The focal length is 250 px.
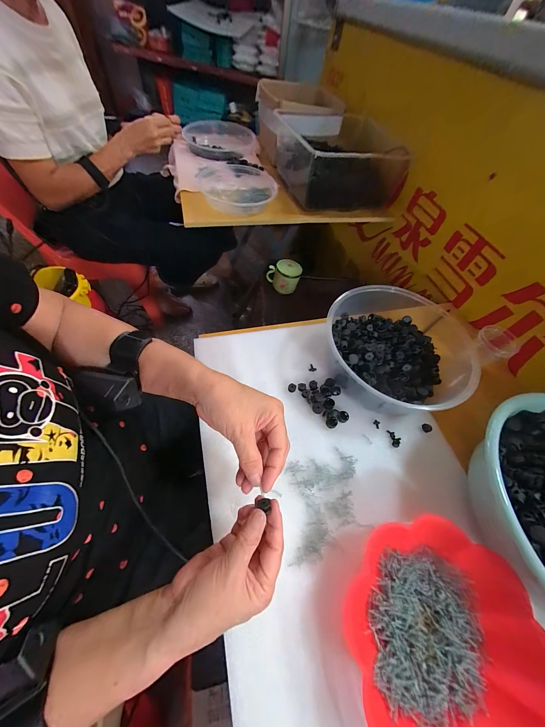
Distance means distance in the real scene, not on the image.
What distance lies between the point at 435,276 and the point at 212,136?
1674 mm

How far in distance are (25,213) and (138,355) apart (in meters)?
0.959

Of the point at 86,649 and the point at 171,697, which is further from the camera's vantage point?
the point at 171,697

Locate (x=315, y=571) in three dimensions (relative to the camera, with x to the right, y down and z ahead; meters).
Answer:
(0.052, 0.254, 0.302)

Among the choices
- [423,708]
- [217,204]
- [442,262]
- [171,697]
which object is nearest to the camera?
[423,708]

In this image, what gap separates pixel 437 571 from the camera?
0.301 meters

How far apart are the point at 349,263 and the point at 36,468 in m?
1.353

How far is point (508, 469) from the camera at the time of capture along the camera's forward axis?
31.7cm

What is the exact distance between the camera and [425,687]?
9.81 inches

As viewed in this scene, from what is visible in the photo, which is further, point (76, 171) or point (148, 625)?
point (76, 171)

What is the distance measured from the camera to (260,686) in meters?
0.253

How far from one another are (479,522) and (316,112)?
5.285 ft

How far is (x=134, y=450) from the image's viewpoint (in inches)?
14.78

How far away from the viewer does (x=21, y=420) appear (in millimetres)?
198

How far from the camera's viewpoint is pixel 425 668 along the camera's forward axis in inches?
10.13

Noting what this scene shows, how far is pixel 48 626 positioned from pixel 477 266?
88.0cm

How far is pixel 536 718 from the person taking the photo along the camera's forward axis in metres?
0.234

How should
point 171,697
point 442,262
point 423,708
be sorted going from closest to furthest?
point 423,708 → point 171,697 → point 442,262

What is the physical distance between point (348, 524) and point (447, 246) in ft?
2.259

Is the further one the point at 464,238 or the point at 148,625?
the point at 464,238

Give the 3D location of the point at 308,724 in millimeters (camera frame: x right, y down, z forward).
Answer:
(35, 352, 242)

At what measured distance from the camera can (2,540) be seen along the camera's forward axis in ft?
0.559

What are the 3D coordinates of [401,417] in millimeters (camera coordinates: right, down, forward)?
(222, 93, 425)
